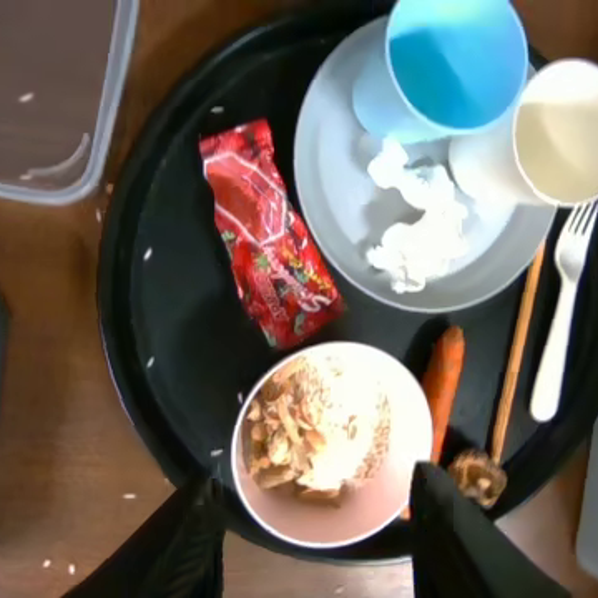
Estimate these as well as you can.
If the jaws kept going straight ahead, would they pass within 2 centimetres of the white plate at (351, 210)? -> no
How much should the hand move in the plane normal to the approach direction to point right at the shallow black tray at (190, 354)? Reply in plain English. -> Move 7.9 centimetres left and 10.1 centimetres down.
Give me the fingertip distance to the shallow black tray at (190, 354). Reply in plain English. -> 24.4 centimetres, roughly.
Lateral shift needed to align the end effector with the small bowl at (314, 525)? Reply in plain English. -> Maybe 0.4 centimetres left.
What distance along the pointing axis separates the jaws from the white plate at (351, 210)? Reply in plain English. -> Looks like 26.3 centimetres.
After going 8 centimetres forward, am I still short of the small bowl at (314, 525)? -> yes
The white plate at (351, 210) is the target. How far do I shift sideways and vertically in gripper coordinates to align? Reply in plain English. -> The gripper should go 1.9 centimetres right and 2.7 centimetres down.
